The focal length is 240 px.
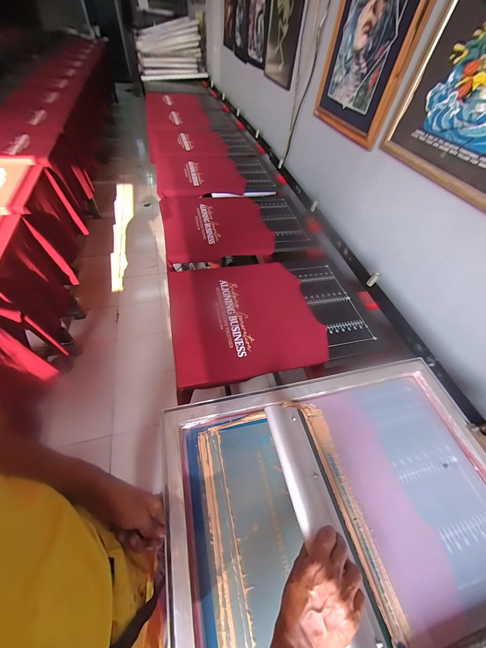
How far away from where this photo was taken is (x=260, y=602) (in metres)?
0.365

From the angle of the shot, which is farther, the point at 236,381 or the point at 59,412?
the point at 59,412

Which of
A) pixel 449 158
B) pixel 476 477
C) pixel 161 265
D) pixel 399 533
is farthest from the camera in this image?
pixel 161 265

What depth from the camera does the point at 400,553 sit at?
0.415 metres

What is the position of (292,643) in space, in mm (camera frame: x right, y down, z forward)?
(57, 374, 278)

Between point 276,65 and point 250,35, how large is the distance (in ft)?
0.664

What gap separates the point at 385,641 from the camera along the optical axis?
32.8 centimetres

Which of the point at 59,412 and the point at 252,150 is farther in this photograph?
the point at 252,150

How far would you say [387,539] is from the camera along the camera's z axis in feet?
1.411

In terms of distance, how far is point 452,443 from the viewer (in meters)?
0.527

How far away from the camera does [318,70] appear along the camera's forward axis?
101.6 centimetres

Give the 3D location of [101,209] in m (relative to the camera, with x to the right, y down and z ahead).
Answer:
(-1.288, -1.036, 2.163)

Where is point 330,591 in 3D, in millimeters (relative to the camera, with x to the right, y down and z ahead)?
(108, 331, 295)

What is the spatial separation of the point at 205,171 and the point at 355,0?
2.608 ft

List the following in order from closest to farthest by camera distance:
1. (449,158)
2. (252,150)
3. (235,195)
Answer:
(449,158)
(235,195)
(252,150)

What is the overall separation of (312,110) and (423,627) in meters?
1.583

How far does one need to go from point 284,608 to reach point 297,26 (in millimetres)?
1918

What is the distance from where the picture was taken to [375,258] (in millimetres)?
905

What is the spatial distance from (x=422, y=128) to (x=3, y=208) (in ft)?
4.646

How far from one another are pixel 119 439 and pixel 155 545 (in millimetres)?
972

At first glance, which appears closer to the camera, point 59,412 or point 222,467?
point 222,467

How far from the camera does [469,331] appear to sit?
0.685 meters

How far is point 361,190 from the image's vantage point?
895 millimetres
